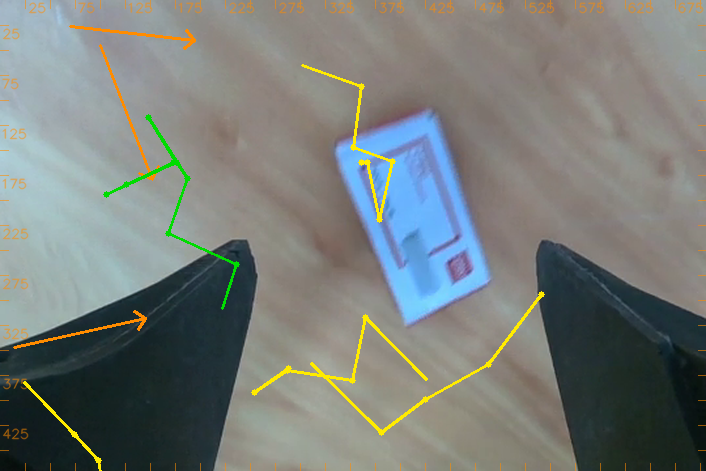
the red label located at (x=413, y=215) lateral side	right
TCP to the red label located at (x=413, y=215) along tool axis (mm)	44
